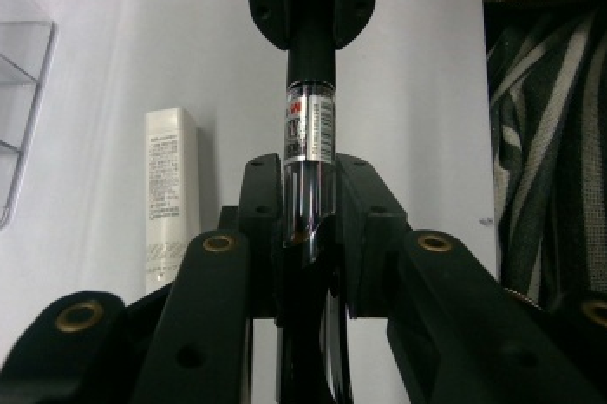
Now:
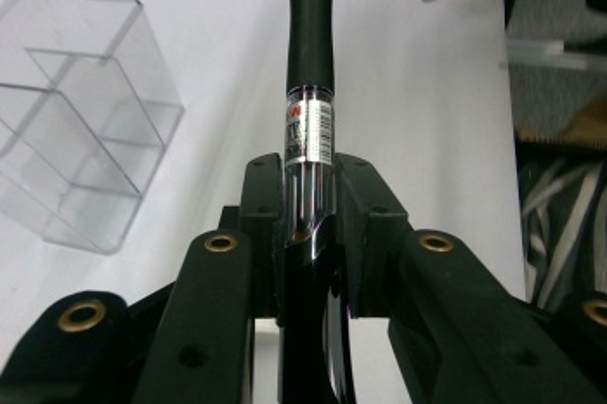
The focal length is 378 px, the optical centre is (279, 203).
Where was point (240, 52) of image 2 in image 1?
out of view
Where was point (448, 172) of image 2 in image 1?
[395, 58]
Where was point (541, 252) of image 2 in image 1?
[518, 142]
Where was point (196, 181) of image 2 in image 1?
[84, 120]
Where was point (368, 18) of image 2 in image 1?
out of view
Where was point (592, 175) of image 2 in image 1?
[585, 31]
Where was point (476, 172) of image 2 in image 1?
[431, 52]
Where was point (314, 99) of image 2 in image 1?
moved
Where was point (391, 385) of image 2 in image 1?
hidden
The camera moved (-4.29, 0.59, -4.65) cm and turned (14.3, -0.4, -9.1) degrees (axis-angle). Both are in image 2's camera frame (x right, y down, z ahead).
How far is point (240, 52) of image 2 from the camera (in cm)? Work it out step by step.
In image 1: out of view, so can't triangulate
Depth by eye ≈ 31.4 cm
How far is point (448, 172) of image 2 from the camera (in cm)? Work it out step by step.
In image 1: (395, 58)
Lens distortion: small
With the camera's turn undone = (395, 58) rotated by (-14.3, 0.4, 9.1) degrees = (405, 177)
Shift in x = 405 - 448 = -43 px
Pixels from centre = 405 - 279 = 126 px
Depth = (focal length × move right - pixels from centre × move ahead) / shift = (378 × (-4.29) - 126 × (-4.65)) / (-43) = (-1621.62 - (-585.9)) / (-43) = -1035.72 / (-43) = 24.1 cm
